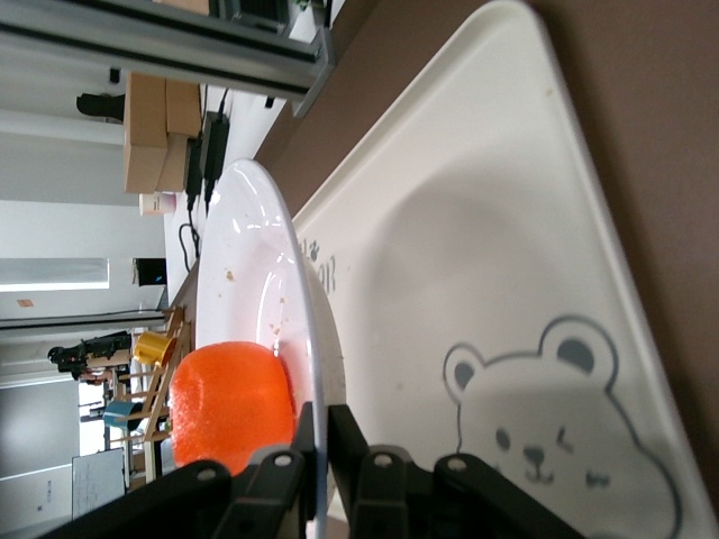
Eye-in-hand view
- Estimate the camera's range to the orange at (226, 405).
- Around 193mm
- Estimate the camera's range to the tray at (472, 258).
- Around 235mm
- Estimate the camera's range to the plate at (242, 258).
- Around 242mm
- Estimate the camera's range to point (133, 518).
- Around 94mm
